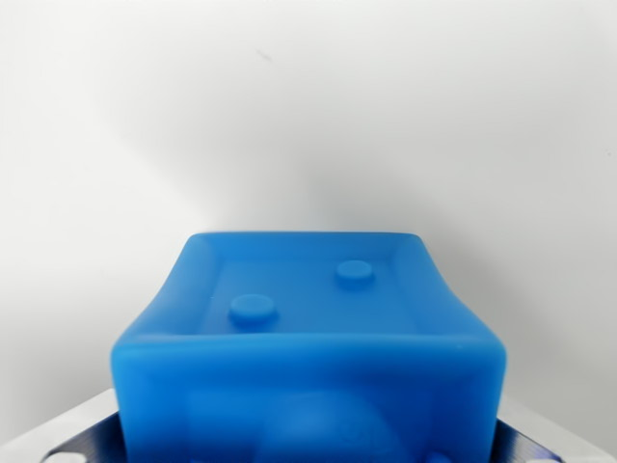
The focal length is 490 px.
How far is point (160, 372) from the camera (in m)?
0.070
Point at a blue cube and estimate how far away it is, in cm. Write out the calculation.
Location: (283, 347)
Edge pixels: (114, 347), (502, 347)
Span in the image = 502 - 114 = 388 px
True span ~ 5.6 cm
Distance from the camera = focal length * true span / span in the image = 490 * 5.6 / 388 = 7.1 cm
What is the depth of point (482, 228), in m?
0.113
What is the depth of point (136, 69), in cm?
10.3
